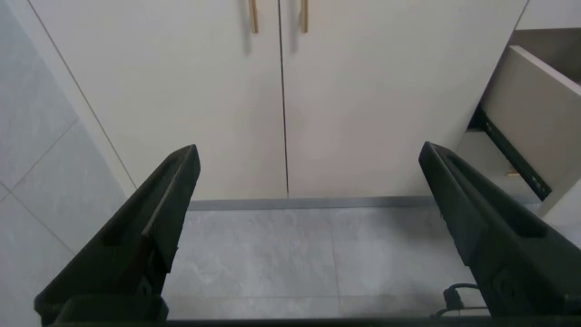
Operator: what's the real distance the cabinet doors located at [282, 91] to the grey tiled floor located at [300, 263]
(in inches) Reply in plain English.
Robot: roughly 19 inches
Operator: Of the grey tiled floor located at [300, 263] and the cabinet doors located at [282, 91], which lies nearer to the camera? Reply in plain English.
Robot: The cabinet doors is nearer.
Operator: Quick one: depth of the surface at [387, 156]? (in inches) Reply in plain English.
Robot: It's about 29 inches away.
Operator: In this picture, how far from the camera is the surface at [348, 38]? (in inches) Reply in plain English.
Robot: About 21 inches from the camera.
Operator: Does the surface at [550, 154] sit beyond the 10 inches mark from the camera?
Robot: Yes
